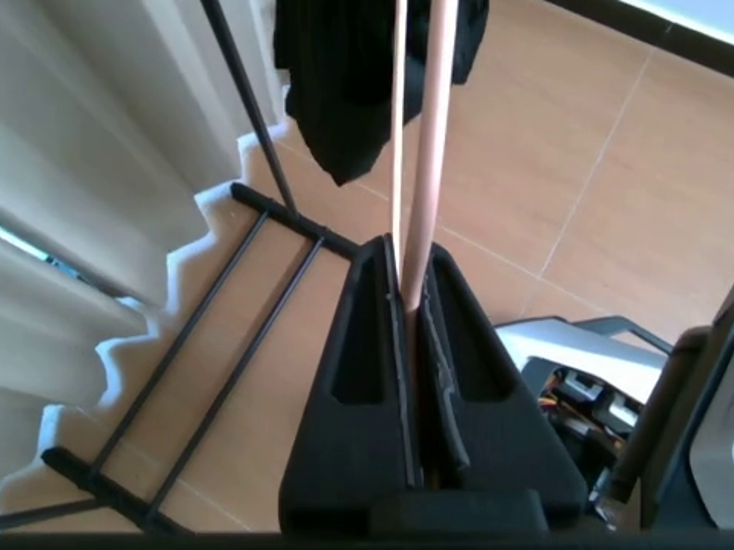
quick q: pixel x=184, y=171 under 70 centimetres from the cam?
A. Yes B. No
B. No
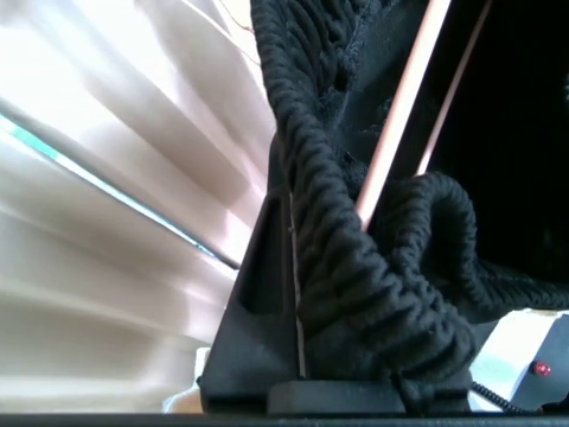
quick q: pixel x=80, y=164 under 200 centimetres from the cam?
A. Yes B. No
A. Yes
